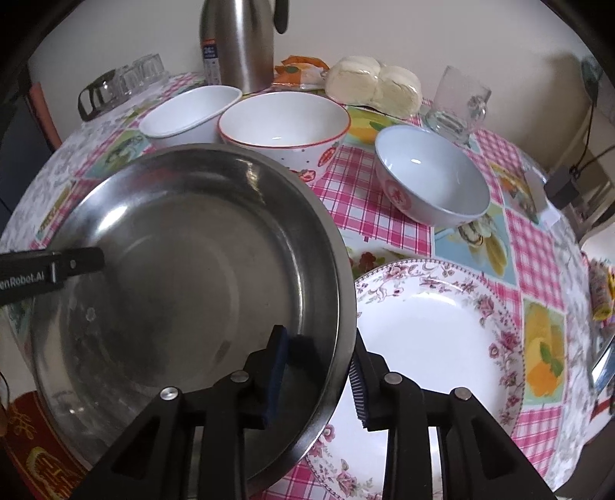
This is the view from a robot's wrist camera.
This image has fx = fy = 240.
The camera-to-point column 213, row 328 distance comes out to 0.126 m.
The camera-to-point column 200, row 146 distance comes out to 0.137 m.
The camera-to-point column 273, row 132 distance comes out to 0.215 m.
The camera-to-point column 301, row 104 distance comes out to 0.198 m.
